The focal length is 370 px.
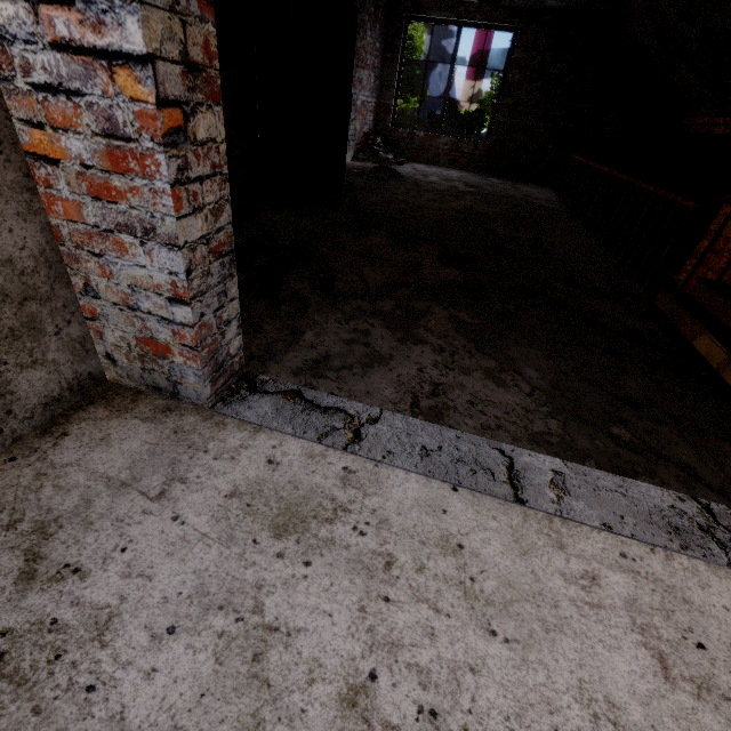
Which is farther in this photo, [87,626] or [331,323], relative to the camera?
[331,323]

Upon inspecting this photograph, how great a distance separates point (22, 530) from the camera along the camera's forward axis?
109 cm

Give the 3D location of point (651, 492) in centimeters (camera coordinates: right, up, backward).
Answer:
(117, -52, -150)

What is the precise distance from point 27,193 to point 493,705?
199 cm

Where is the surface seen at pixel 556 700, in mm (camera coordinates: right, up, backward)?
(483, -846, -923)

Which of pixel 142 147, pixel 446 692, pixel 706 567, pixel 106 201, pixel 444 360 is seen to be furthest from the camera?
pixel 444 360

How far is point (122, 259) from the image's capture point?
1.26 metres

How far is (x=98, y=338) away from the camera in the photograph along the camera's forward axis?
1.52 metres

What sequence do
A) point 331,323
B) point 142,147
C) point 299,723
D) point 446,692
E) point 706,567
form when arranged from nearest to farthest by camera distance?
point 299,723 → point 446,692 → point 142,147 → point 706,567 → point 331,323

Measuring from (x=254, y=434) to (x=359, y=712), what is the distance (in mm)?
946

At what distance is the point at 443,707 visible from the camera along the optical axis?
2.91 feet

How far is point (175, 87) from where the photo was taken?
100cm

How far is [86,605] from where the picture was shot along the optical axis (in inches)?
37.9

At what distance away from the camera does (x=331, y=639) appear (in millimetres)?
970

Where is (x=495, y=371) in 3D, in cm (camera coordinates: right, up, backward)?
(74, -4, -208)

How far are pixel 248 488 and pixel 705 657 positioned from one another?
146 centimetres

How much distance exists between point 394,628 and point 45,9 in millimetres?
1828

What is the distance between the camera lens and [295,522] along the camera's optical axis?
48.0 inches

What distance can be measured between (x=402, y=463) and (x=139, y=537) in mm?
918

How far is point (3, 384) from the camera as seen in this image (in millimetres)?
1249

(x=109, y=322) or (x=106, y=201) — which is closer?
(x=106, y=201)

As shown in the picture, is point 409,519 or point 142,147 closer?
point 142,147

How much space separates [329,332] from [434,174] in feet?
25.5
